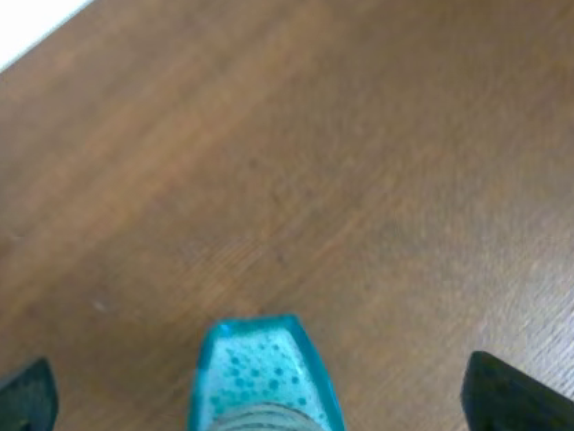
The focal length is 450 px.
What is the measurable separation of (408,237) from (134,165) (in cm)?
17.0

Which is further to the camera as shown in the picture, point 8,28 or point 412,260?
point 8,28

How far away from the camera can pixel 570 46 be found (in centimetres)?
28.9

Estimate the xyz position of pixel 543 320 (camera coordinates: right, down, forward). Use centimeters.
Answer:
(13.4, 5.5, 23.9)

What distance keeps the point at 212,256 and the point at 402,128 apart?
137mm

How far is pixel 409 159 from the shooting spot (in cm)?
26.9

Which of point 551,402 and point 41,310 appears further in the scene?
point 41,310

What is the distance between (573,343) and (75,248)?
27.9cm

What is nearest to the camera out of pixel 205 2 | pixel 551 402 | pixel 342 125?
pixel 551 402

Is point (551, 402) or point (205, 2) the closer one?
point (551, 402)

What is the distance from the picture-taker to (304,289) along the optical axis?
0.248m

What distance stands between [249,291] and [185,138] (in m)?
0.105

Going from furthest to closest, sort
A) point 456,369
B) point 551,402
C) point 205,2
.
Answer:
point 205,2
point 456,369
point 551,402

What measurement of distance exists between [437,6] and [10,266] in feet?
1.040

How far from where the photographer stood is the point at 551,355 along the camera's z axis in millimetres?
234

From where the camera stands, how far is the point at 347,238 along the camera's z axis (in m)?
0.256

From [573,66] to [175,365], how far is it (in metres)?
0.297

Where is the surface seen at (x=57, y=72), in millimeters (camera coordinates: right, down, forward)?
(-157, -98, 297)

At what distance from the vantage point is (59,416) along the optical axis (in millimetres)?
231

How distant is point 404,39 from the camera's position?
11.59 inches

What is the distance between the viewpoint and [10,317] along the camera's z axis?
248 millimetres

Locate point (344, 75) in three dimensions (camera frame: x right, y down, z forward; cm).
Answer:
(3.6, -8.9, 28.8)

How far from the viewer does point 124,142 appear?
0.915 feet
